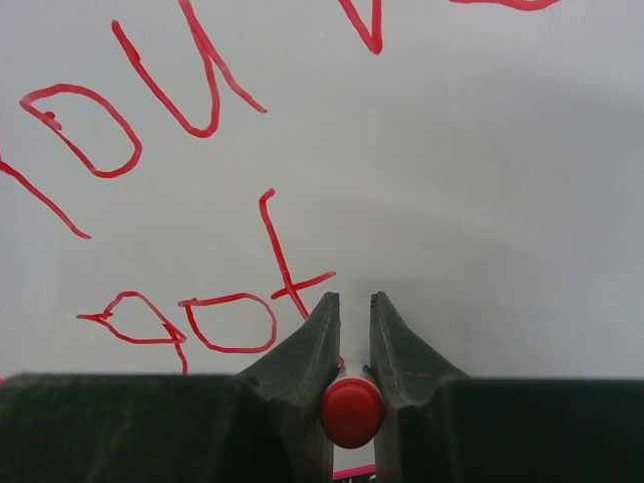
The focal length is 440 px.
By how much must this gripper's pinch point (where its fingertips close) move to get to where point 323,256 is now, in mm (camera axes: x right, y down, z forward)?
(-5, -14, 17)

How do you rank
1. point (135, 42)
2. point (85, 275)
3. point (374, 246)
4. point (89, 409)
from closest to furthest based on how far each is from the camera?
1. point (89, 409)
2. point (135, 42)
3. point (374, 246)
4. point (85, 275)

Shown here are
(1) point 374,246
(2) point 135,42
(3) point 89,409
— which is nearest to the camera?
(3) point 89,409

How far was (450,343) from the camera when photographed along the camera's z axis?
180 millimetres

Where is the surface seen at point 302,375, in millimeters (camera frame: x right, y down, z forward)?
(-3, 24, 79)

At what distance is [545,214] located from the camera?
145 mm

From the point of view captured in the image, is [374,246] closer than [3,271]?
Yes

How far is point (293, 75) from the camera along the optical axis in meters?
0.134

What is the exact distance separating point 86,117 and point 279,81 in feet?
0.219

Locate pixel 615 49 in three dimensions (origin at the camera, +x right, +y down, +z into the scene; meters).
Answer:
(0.084, -0.055, 0.117)

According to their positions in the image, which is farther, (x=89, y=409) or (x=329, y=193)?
(x=329, y=193)

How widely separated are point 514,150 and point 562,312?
0.073 meters

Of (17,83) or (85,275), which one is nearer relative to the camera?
(17,83)

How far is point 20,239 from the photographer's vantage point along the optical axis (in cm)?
18.1

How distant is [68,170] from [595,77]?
0.176 meters

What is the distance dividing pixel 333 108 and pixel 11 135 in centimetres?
11.1

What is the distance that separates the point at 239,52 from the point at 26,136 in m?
0.082

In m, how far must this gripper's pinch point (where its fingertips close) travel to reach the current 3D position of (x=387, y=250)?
0.027

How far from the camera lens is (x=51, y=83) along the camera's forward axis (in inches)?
5.75

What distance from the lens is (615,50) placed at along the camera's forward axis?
0.117 m

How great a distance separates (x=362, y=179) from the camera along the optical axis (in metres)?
0.148

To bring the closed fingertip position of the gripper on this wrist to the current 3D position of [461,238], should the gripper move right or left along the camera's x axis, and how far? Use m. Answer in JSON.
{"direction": "right", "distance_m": 0.045}

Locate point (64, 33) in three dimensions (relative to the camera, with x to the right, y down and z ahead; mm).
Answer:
(-77, -62, 138)

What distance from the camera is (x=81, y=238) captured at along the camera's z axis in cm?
17.7

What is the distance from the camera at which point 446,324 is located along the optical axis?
17.5cm

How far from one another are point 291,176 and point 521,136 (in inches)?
3.01

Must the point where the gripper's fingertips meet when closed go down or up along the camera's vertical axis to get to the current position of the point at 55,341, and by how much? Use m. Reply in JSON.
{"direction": "down", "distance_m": 0.027}
